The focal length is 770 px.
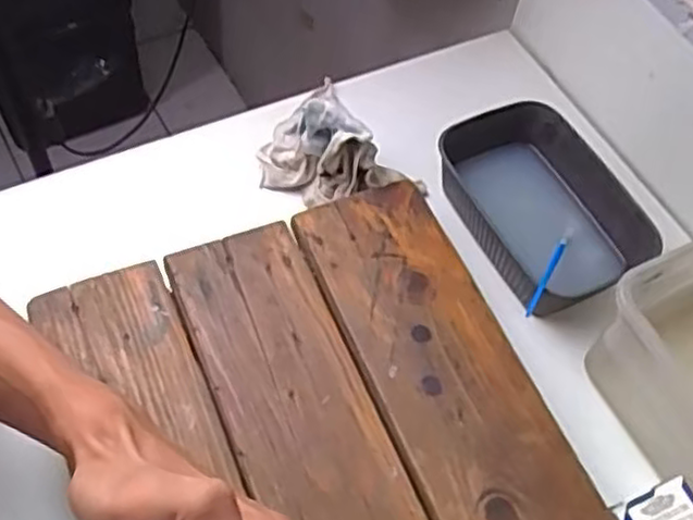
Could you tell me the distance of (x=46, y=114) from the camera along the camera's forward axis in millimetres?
1720

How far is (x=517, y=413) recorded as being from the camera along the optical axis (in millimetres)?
491

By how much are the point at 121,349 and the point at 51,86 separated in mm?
1331

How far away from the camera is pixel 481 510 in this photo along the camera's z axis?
455 mm

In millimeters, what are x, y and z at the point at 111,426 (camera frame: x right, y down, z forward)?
(-104, 74, 340)

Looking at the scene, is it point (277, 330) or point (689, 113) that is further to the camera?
point (689, 113)

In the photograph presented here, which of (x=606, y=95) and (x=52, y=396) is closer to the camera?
(x=52, y=396)

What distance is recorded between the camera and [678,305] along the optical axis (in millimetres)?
603

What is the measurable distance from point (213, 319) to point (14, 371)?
164mm

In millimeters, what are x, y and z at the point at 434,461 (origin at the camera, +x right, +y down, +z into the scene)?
(53, 122, 469)

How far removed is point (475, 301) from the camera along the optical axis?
53.2 centimetres

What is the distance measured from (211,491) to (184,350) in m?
0.235

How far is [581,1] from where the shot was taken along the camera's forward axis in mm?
677

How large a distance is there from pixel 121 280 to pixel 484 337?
0.246m

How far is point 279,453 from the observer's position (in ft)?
1.521

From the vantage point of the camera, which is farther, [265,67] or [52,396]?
[265,67]

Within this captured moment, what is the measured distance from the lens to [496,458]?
0.472 meters

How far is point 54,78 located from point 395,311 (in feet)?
4.395

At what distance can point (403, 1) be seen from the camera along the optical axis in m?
1.060

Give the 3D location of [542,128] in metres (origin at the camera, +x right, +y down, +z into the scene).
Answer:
(0.159, -0.107, 0.634)

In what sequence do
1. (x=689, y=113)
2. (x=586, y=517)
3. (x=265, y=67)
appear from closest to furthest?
(x=586, y=517) → (x=689, y=113) → (x=265, y=67)

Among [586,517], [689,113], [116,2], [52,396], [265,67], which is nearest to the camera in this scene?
[52,396]

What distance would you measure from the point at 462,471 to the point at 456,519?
2.9 cm
